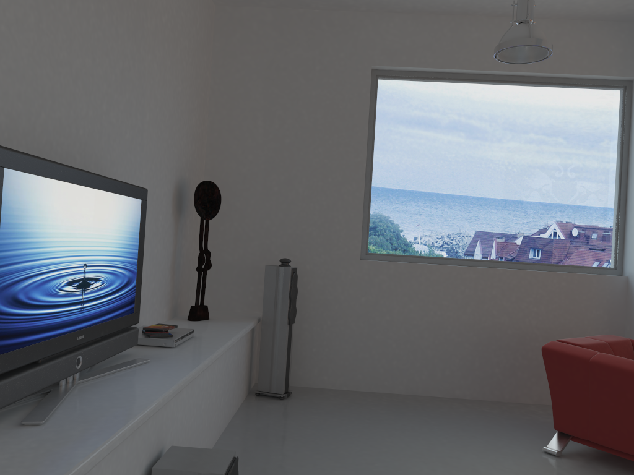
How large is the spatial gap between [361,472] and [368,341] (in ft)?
6.17

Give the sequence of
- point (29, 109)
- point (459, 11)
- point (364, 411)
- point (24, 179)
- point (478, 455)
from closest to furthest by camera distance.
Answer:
point (24, 179) < point (29, 109) < point (478, 455) < point (364, 411) < point (459, 11)

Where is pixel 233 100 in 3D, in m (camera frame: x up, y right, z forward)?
(1.28, -0.78, 5.14)

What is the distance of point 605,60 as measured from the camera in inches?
196

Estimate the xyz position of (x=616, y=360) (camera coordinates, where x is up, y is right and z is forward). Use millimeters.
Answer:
(-789, 1913, 3509)

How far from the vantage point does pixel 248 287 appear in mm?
5100

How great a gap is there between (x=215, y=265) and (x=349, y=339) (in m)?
1.42

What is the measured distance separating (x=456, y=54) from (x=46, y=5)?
3.68 metres

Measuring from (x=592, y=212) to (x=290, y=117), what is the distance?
293 centimetres

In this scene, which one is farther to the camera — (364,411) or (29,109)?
(364,411)

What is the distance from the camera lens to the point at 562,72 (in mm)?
4986

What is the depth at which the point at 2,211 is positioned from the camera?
5.84ft

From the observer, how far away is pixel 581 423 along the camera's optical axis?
3643mm

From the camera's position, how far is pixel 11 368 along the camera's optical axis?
1.87 metres

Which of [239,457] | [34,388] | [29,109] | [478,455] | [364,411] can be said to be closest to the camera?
[34,388]

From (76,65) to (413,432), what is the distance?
126 inches

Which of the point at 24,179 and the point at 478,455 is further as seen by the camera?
the point at 478,455

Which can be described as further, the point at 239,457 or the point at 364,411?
the point at 364,411

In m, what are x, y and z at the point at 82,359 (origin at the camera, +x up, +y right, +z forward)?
(-0.53, -1.02, 2.38)

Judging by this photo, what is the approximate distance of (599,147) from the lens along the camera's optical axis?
5083 mm

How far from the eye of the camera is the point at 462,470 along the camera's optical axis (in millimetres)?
3322

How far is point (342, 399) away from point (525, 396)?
5.49 feet

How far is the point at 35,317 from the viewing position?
201cm
